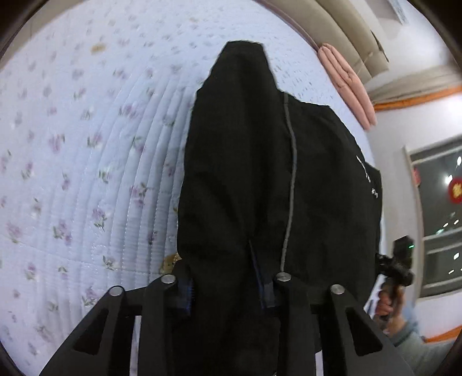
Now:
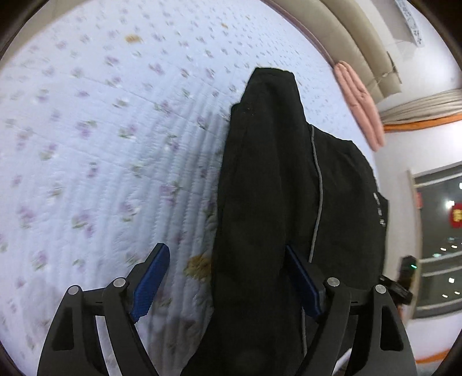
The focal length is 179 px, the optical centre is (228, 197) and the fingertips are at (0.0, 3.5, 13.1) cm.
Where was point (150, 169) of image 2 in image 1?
[117, 174]
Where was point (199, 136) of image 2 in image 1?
[166, 134]
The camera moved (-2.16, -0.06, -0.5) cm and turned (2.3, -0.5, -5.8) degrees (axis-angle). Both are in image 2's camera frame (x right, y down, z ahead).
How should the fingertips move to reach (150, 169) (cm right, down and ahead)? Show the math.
Same point in image 1: (117, 174)
Lens distortion: too large to triangulate
Depth ≈ 11.5 cm
Right of the camera ≈ -5.5 cm
Down from the camera ≈ -1.9 cm
From the fingertips = (right, down, depth) - fingertips = (-5.5, -1.9, 11.5) - (0.0, 3.5, 13.1) = (-5.5, -5.4, -1.6) cm
Between the fingers? no
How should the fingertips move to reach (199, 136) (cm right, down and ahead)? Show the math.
Same point in image 1: (166, 134)
Lens distortion: too large to triangulate
Depth ≈ 14.5 cm
Right of the camera ≈ -2.5 cm
Down from the camera ≈ -5.2 cm
From the fingertips = (right, down, depth) - fingertips = (-2.5, -5.2, 14.5) - (0.0, 3.5, 13.1) = (-2.5, -8.7, 1.4) cm
Between the fingers? no
